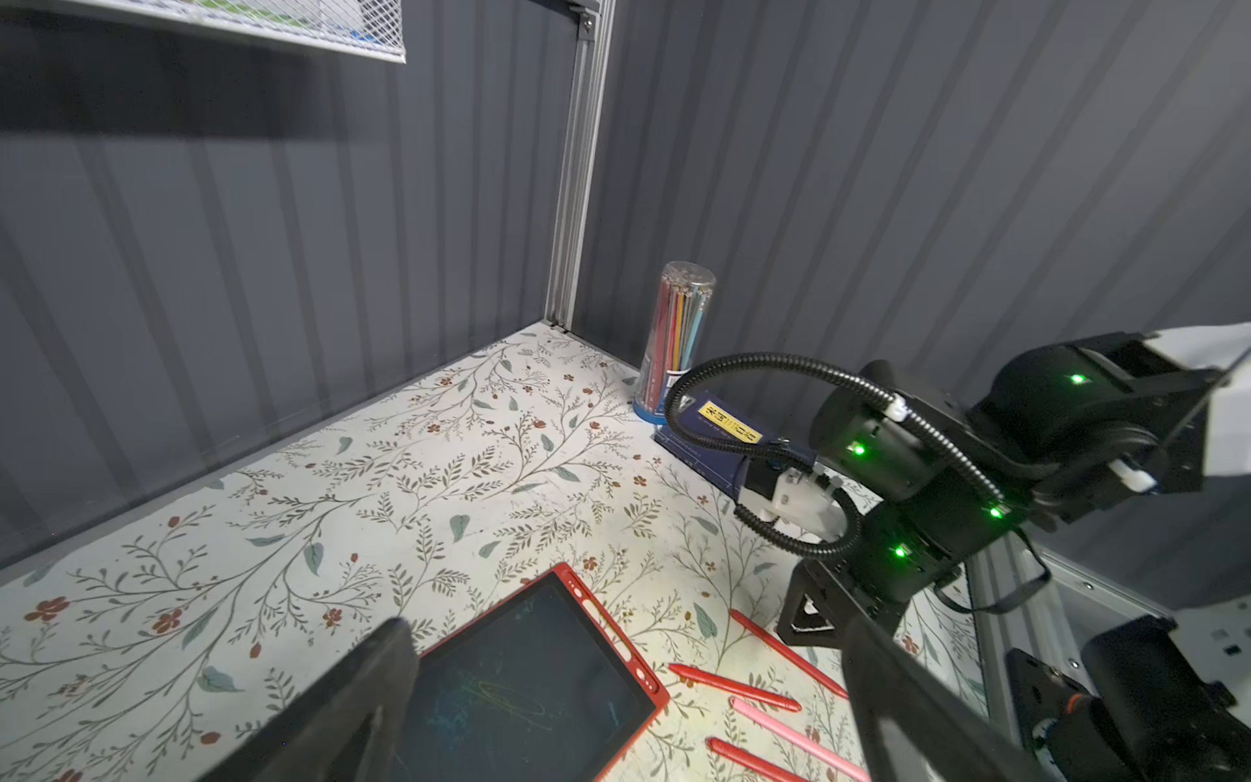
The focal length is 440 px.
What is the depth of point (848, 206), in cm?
55.5
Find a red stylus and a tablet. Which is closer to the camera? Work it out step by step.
Red stylus: pixel (684, 672), depth: about 36.6 cm
Tablet: pixel (536, 691), depth: about 33.0 cm
Depths: 33.0 < 36.6
Closer to the camera: tablet
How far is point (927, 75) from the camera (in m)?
0.474
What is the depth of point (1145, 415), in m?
0.207
